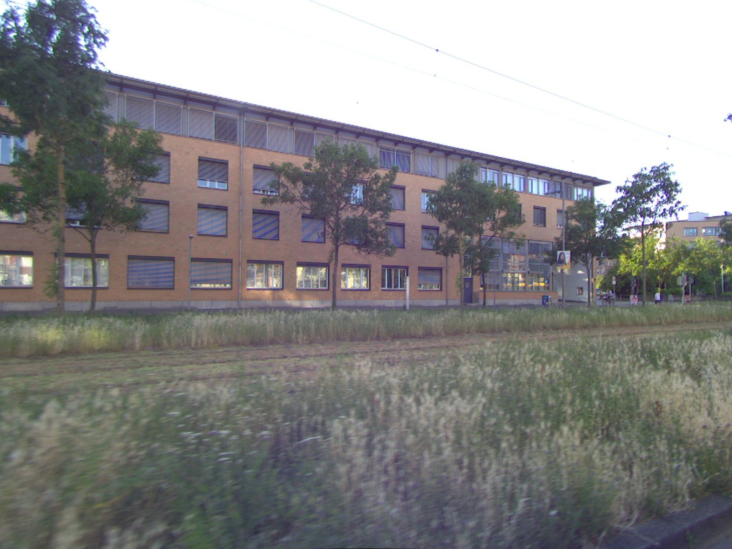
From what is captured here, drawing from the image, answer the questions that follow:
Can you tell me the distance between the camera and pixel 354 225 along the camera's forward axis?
24873mm

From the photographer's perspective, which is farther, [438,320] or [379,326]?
[438,320]

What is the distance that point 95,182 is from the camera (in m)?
18.7

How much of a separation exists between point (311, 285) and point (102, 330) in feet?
82.5

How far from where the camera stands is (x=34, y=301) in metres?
26.0

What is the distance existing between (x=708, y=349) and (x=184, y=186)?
29973mm

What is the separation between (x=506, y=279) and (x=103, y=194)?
3696cm

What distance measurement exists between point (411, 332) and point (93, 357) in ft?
27.0

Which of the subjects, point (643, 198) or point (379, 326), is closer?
point (379, 326)

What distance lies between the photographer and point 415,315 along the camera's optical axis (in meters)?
14.9

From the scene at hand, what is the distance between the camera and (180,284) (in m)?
29.9

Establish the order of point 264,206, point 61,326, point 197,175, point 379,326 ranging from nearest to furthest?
1. point 61,326
2. point 379,326
3. point 197,175
4. point 264,206

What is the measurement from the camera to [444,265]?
41201mm

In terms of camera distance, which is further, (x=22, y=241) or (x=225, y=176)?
(x=225, y=176)

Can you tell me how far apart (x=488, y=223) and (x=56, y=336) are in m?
31.4

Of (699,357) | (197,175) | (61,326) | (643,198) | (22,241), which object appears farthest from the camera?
(197,175)

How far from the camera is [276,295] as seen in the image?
1307 inches

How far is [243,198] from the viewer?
32131mm

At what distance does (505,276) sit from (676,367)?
137 feet

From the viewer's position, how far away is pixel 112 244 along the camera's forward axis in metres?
28.0

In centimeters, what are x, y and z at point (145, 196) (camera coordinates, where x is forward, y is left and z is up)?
(2902, 1415, 479)

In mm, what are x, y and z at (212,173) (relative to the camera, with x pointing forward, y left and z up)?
(31383, 10618, 6713)

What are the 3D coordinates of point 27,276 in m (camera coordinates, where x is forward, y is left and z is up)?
(26.40, 19.76, -0.11)
